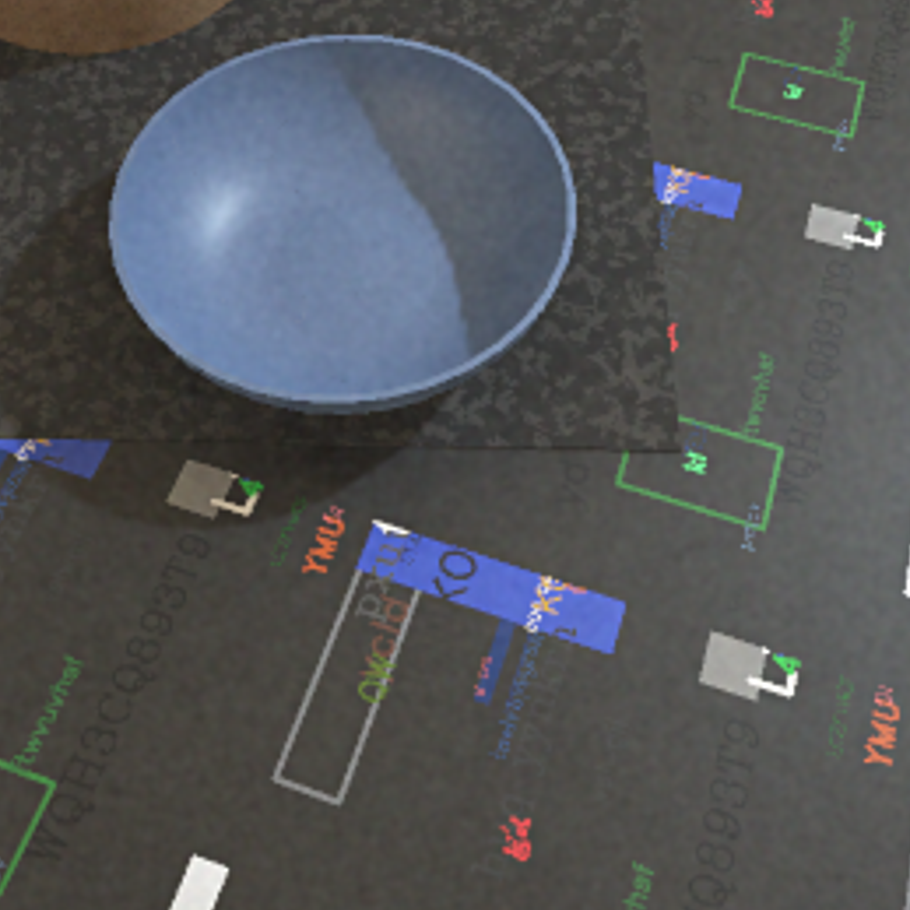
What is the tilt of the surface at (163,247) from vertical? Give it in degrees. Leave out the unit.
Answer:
40
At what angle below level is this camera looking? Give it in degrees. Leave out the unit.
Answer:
63
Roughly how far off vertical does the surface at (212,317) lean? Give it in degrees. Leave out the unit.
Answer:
54
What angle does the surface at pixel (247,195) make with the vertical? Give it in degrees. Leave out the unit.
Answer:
58
